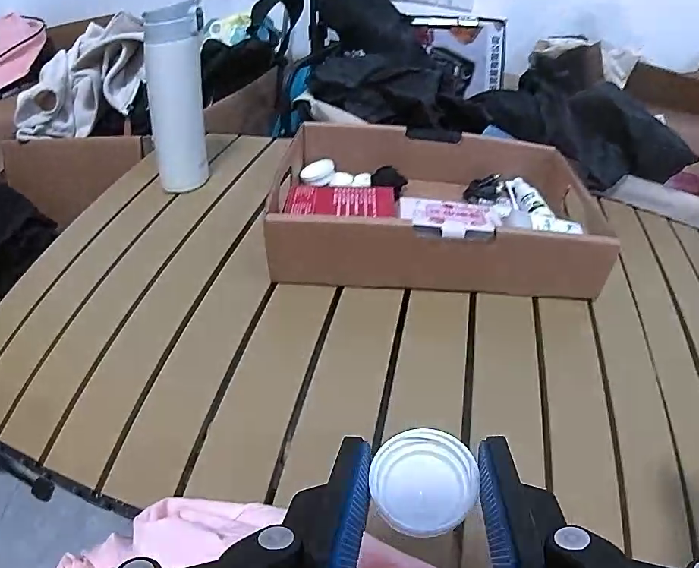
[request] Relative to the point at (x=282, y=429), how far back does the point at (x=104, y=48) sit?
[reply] 33.4 cm
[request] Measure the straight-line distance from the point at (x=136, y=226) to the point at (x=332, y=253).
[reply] 25.1 cm
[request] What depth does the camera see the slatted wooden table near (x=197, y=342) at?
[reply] 36.4 cm
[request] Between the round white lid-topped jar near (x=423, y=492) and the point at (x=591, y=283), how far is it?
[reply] 36.2 cm
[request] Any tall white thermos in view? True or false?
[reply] True
